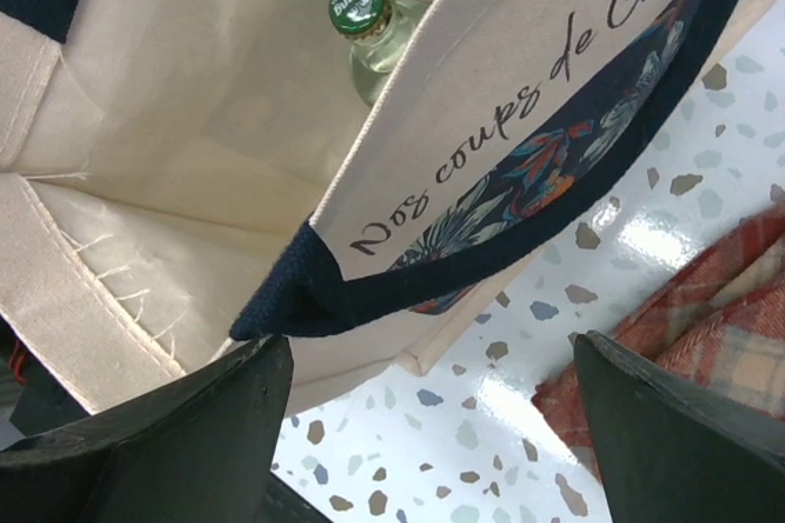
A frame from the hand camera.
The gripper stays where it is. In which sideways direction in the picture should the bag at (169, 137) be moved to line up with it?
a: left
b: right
b

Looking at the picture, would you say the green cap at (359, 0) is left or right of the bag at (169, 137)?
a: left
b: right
b

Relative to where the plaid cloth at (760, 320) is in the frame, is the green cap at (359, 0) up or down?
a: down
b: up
b

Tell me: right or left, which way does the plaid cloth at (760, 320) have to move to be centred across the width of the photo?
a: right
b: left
b

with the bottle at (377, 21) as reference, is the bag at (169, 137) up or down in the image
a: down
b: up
a

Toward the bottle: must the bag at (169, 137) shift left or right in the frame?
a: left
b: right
b

